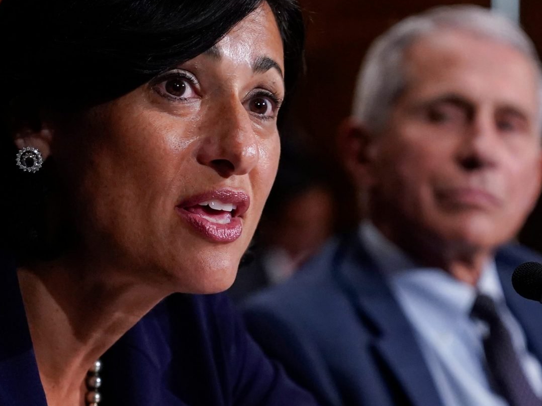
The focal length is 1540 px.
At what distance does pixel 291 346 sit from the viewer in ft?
6.68

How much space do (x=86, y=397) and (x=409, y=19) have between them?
100 centimetres

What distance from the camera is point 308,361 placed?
203 centimetres

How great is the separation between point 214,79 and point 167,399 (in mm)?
354

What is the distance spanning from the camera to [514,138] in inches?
89.8

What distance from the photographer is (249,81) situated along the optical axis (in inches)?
54.3

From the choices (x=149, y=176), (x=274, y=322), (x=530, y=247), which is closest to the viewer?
(x=149, y=176)

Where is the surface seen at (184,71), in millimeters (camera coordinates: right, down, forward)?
(-76, -115, 1343)

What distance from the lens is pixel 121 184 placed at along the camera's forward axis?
52.8 inches

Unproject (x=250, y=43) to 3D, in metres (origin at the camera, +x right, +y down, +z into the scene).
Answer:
(-0.02, -0.14, 1.38)

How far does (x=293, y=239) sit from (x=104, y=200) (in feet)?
13.0

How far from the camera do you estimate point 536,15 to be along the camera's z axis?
6650mm

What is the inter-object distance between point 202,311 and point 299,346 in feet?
1.45

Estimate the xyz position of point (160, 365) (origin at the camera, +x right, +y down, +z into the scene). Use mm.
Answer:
(-111, 163, 1537)

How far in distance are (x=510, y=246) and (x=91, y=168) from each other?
1.27m

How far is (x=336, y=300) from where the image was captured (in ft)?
6.97

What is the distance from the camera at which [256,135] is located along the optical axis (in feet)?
4.50

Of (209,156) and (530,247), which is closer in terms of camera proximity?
(209,156)

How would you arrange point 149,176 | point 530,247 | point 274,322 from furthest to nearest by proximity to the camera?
point 530,247 → point 274,322 → point 149,176

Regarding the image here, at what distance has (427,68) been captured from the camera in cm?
229

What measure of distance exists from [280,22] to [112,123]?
240mm

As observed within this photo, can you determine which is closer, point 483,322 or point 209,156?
point 209,156
